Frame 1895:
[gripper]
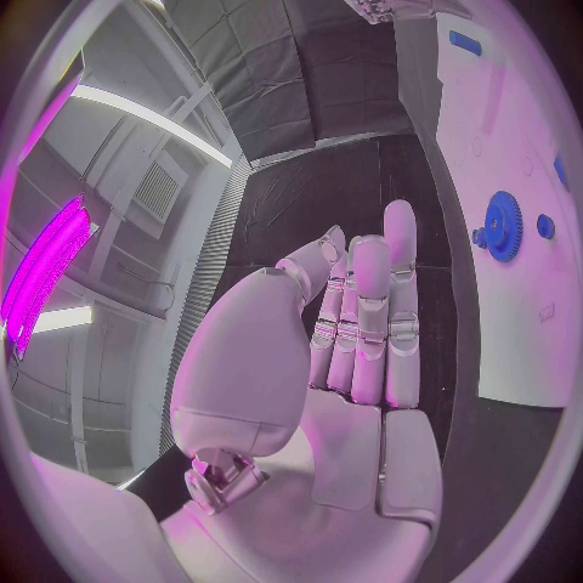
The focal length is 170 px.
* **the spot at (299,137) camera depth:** 1.040 meters
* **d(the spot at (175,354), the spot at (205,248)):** 0.847 meters
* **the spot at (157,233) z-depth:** 1.517 meters
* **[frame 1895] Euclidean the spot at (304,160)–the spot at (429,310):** 1.120 meters
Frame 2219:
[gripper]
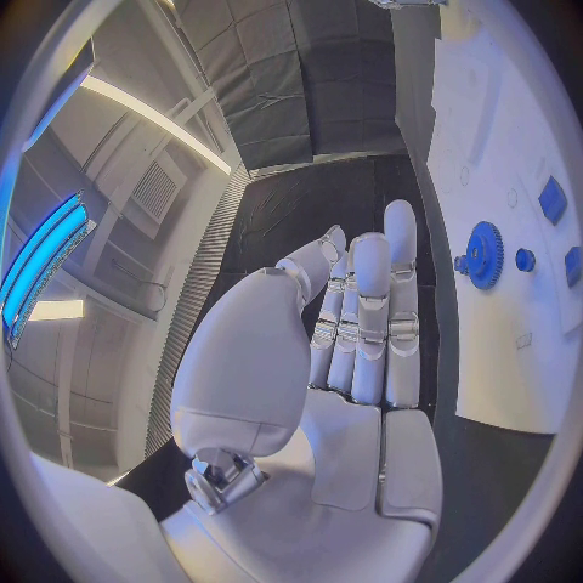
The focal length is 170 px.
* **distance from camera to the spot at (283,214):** 1.072 meters
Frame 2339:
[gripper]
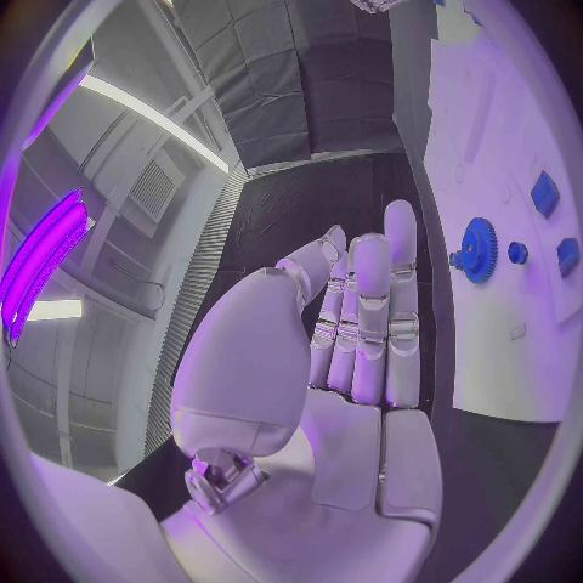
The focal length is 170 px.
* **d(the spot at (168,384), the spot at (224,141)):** 2.946 meters
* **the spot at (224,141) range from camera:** 2.228 meters
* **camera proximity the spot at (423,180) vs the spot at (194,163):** The spot at (423,180)
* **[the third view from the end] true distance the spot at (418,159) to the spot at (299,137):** 0.835 meters
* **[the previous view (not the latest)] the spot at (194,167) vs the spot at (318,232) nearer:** The spot at (318,232)
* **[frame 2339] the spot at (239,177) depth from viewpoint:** 1.533 meters
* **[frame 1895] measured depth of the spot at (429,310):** 0.548 meters
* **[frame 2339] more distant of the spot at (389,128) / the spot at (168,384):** The spot at (168,384)
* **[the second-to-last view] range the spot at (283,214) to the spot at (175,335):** 1.211 meters
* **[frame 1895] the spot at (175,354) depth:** 1.254 meters
